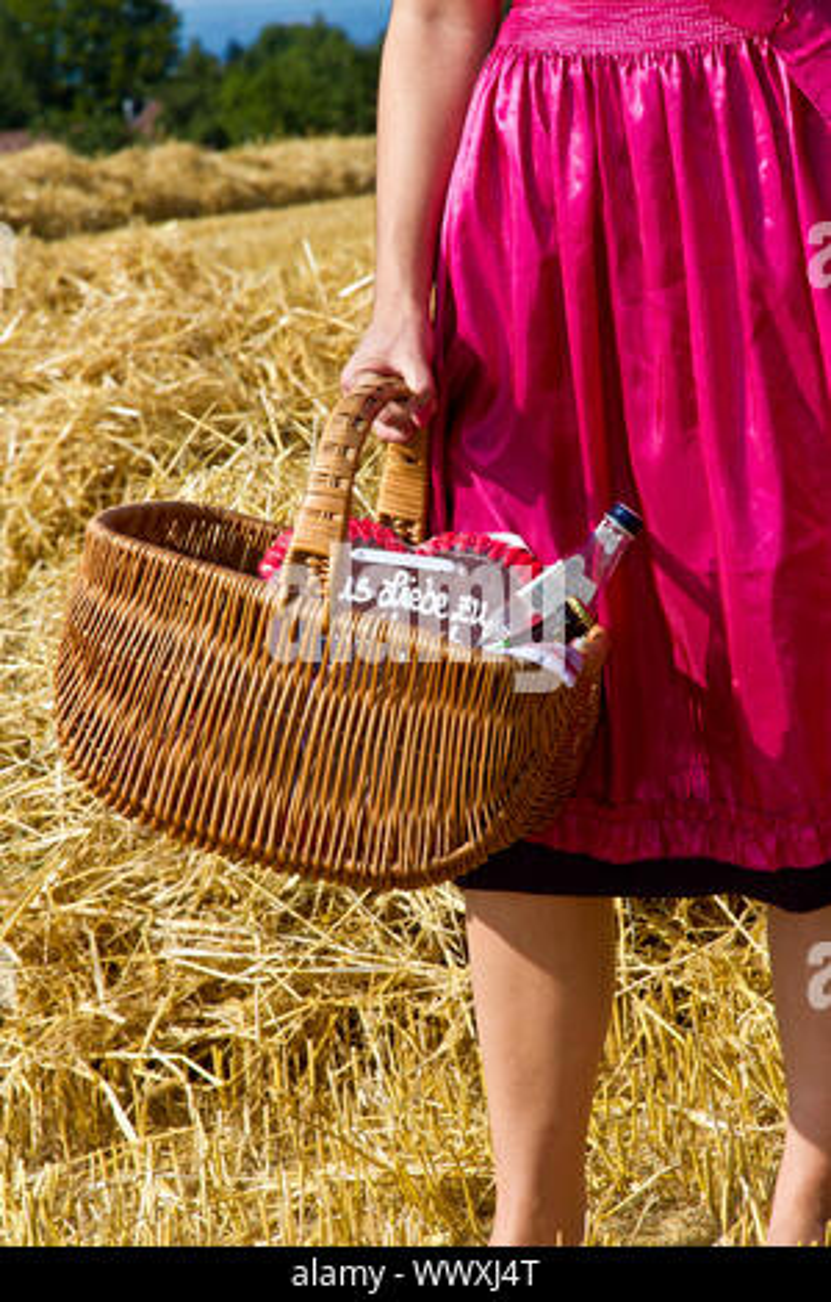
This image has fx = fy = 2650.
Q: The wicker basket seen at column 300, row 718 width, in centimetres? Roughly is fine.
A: 40 centimetres
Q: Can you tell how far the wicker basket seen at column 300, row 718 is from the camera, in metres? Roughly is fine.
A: 2.00 metres
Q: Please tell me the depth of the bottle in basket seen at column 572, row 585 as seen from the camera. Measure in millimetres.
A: 2052 millimetres
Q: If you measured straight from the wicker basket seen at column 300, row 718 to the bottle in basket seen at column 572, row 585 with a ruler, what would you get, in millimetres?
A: 236 millimetres
